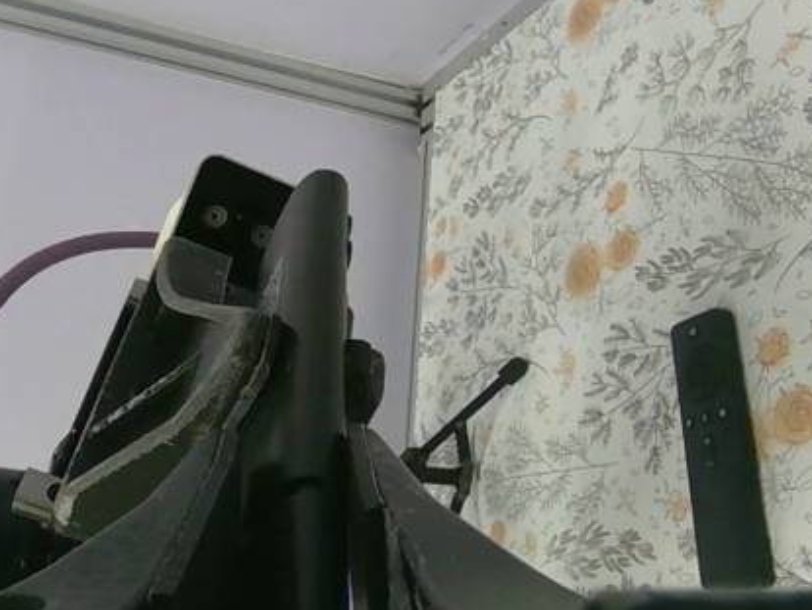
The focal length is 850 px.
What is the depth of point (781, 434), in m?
0.429
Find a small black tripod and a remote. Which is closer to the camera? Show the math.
Small black tripod: pixel (454, 477), depth ≈ 68.9 cm
Remote: pixel (720, 448), depth ≈ 45.0 cm
Comparison: 45.0 < 68.9
Closer to the camera: remote
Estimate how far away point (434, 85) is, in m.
0.903
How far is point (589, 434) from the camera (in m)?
0.568
